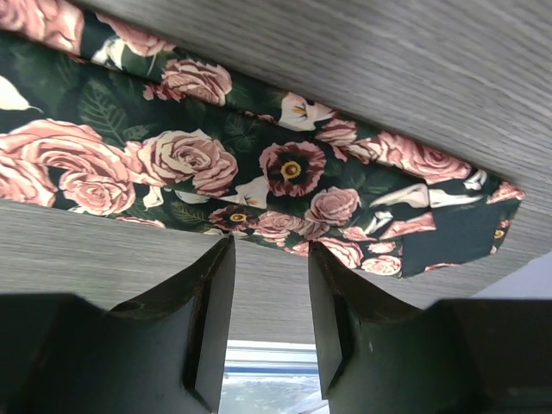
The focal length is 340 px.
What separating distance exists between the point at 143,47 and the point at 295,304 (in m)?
0.173

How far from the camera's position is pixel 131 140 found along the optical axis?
0.100m

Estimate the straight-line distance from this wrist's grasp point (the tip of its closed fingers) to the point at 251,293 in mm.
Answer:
61

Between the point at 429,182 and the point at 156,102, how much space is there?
0.342 feet

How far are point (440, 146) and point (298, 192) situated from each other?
0.057m

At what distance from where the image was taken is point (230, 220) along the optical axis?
13.0 cm

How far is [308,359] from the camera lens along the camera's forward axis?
11.84 inches

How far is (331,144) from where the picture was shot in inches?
4.50

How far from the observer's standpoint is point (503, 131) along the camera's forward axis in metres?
0.125

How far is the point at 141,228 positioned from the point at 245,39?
0.090m

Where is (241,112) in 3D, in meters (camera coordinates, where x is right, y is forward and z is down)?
(-0.011, 0.101, -0.028)

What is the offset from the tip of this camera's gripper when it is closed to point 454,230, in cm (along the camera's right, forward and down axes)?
(8.5, 0.8, -0.7)

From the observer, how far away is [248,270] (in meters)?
0.178

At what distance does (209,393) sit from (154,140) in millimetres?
74

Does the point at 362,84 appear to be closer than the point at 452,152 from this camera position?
Yes

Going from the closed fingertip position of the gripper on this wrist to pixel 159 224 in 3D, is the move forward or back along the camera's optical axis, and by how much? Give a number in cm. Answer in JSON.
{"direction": "back", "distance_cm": 2.4}

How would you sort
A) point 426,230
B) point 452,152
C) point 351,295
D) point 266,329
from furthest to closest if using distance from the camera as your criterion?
1. point 266,329
2. point 426,230
3. point 452,152
4. point 351,295

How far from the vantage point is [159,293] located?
8.3cm

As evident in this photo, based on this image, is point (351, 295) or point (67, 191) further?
point (67, 191)

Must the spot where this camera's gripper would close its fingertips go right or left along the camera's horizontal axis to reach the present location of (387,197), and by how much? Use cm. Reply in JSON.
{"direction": "right", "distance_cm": 4.7}

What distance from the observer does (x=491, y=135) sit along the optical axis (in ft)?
0.412

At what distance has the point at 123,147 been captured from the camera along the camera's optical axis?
10.1cm

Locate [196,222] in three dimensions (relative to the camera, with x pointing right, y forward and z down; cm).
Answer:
(-3.0, 12.7, 0.6)

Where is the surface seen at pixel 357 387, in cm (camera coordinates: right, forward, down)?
(1.6, 6.7, 3.6)

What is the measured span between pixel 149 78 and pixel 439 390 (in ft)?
0.303

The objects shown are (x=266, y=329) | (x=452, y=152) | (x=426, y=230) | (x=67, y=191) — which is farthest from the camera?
(x=266, y=329)

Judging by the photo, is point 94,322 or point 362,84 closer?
point 94,322
